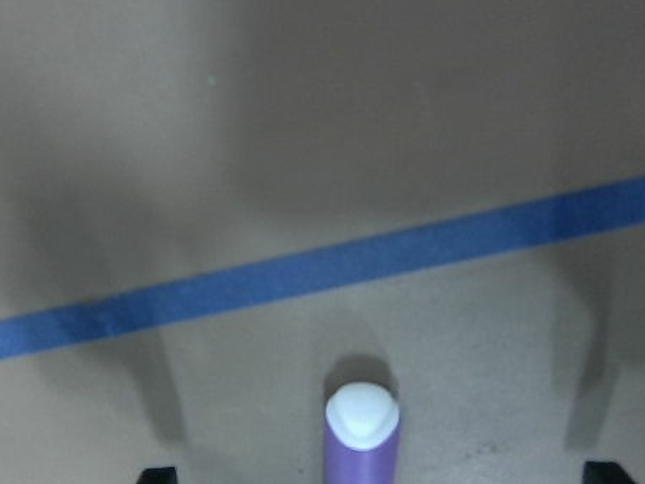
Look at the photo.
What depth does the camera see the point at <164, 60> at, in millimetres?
101

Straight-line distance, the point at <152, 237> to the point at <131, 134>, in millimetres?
21

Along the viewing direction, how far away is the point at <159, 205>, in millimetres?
116

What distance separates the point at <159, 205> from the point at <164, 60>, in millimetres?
26

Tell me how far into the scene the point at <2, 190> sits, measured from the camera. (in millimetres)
115

